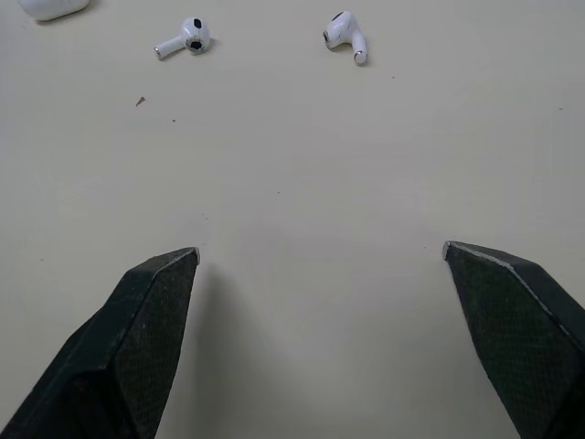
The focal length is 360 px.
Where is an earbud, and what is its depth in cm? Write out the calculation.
Position in the image: (342, 31)
Endpoints: (330, 49), (362, 33)
Size in pixels = √((362 − 330)² + (49 − 33)²) = 36 px
Real size ≈ 1.6 cm
Depth = focal length × real size / size in pixels = 360 × 1.6 / 36 = 16.0 cm
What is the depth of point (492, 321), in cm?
7.7
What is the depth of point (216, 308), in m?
0.11
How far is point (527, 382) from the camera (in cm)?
6.5
